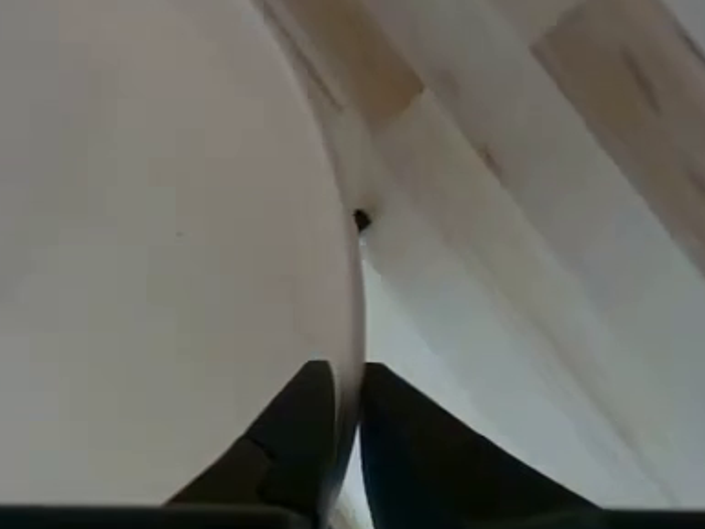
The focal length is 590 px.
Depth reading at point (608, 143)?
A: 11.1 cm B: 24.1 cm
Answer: B: 24.1 cm
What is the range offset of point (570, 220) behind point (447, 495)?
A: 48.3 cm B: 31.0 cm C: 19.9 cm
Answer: C: 19.9 cm
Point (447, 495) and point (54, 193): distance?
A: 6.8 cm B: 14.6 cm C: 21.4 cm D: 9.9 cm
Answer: D: 9.9 cm
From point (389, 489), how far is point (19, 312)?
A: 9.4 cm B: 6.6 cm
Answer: A: 9.4 cm
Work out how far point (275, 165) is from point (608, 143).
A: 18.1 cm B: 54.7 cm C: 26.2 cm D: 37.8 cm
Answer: A: 18.1 cm
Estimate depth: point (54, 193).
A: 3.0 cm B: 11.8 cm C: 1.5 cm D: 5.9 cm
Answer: B: 11.8 cm
